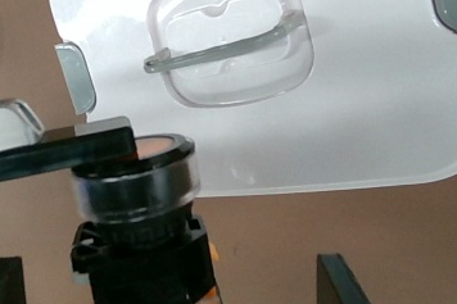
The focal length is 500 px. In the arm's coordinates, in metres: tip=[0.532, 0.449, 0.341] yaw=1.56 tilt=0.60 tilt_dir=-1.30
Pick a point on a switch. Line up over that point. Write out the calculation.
Switch: at (149, 217)
Where the gripper would land: (346, 108)
Gap right in the picture ≈ -0.033 m
Gap up in the picture ≈ -0.008 m
Picture right, in the arm's axes = (cos(yaw), sin(yaw)) = (cos(1.56), sin(1.56)) = (0.011, 1.000)
Picture up, in the arm's axes = (-sin(yaw), cos(yaw)) = (-1.000, 0.011)
Move = gap right · picture right + gap up · picture up = -0.033 · (0.011, 1.000) + (-0.008) · (-1.000, 0.011) = (0.008, -0.033) m
Target = tip + move = (0.532, 0.449) + (0.008, -0.033) = (0.540, 0.416) m
Distance to move = √(0.008² + (-0.033)²) = 0.034 m
Lined up to begin with (within 0.02 m)? 0.034 ≥ 0.02, so no
